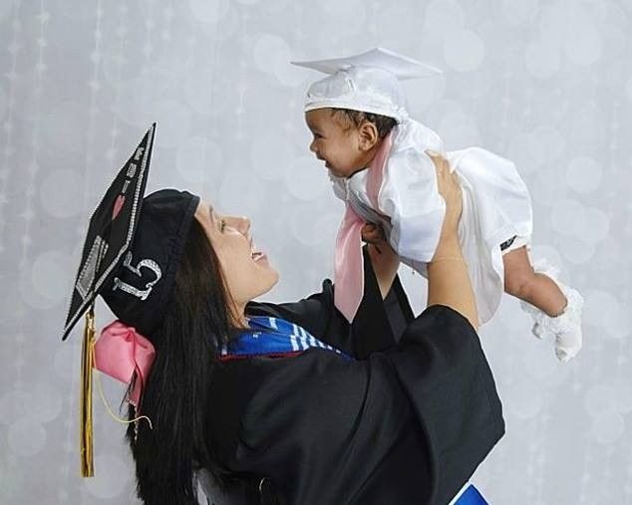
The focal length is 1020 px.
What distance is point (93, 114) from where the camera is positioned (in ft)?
5.71

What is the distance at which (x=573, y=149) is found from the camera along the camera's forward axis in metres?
1.95

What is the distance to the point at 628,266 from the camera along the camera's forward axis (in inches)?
78.0

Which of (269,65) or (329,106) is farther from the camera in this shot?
(269,65)

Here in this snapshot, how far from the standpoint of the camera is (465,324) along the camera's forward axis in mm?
1164

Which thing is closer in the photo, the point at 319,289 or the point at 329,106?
the point at 329,106

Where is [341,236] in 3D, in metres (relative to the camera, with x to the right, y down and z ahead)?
(0.03, -0.02, 1.40)

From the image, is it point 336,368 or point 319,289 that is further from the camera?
point 319,289

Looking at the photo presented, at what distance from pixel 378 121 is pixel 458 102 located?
603 mm

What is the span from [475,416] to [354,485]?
16 centimetres

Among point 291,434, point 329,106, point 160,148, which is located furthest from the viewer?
point 160,148

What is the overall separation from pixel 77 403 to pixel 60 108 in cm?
51

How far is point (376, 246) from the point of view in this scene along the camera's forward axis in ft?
4.83

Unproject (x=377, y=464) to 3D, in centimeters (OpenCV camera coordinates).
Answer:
(7, 23, 113)

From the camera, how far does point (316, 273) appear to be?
1851mm

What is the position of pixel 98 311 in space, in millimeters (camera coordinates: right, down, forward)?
(-380, 103, 1783)

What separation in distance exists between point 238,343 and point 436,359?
24 centimetres

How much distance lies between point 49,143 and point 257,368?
0.78 metres

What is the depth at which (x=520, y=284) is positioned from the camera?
140cm

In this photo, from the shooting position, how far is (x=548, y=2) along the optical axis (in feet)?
6.35

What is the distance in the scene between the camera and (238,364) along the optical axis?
116 centimetres

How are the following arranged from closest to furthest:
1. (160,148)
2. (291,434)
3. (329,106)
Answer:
(291,434) < (329,106) < (160,148)

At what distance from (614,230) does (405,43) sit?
55 cm
